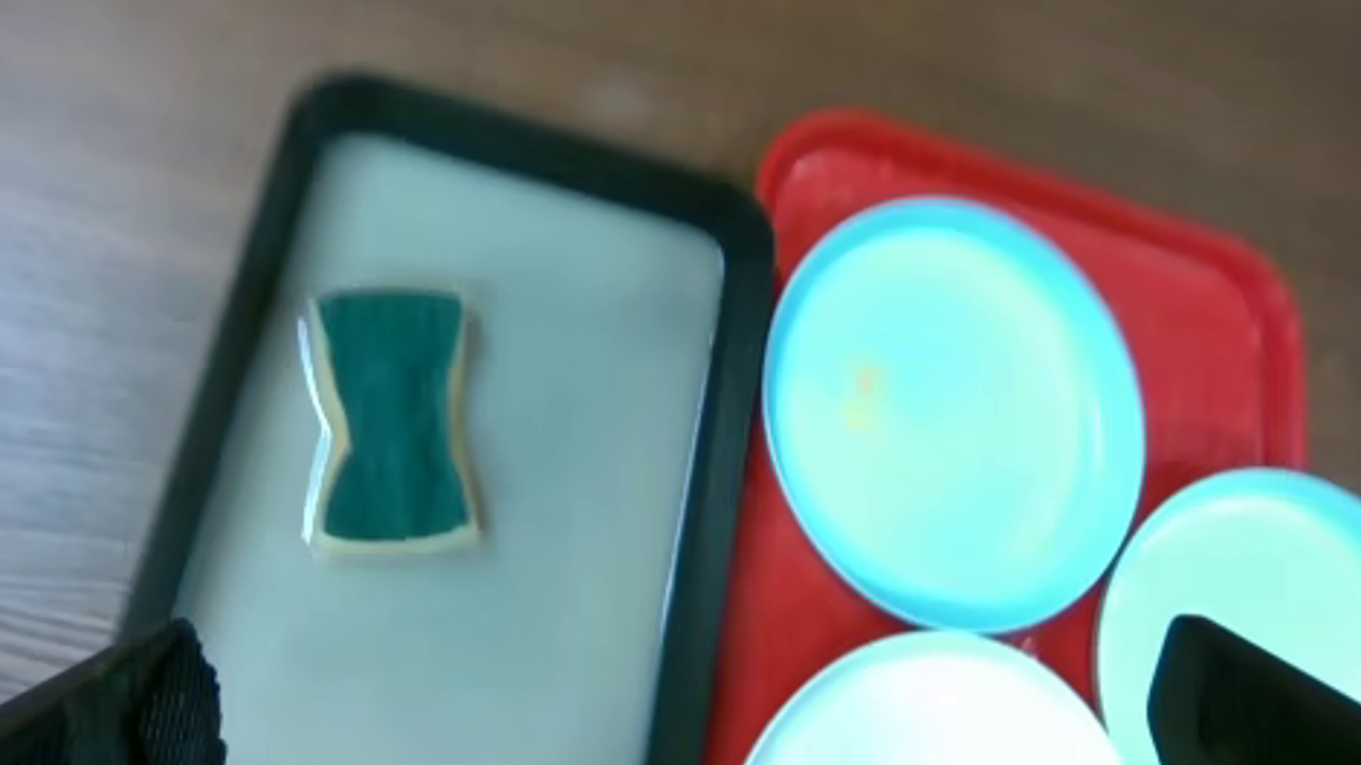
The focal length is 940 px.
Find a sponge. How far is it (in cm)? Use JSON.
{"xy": [383, 334], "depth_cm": 32.7}
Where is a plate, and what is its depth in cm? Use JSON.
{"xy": [951, 410], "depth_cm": 41.8}
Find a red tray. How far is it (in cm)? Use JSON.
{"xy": [1194, 294], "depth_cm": 47.8}
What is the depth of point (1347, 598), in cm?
44.2
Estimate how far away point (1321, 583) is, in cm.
44.1
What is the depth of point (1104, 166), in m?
0.488
